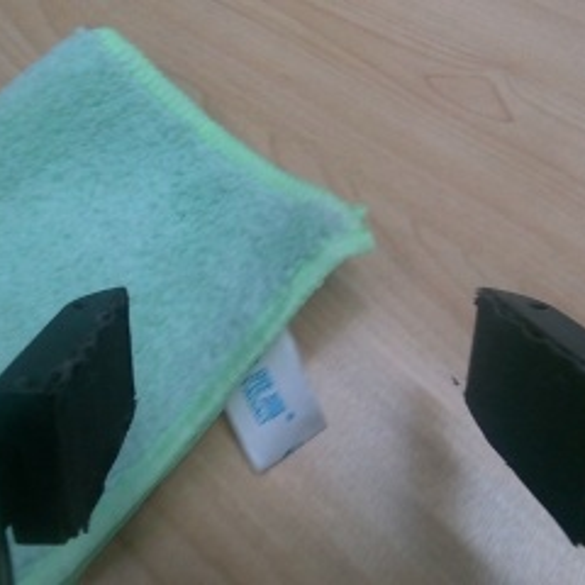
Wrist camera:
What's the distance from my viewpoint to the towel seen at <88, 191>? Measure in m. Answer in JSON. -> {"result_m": 0.152}
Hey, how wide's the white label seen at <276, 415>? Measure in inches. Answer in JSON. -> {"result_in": 0.8}
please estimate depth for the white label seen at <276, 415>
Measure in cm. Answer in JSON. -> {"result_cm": 12.9}
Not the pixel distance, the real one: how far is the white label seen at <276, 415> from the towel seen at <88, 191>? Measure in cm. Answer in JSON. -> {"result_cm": 8.3}
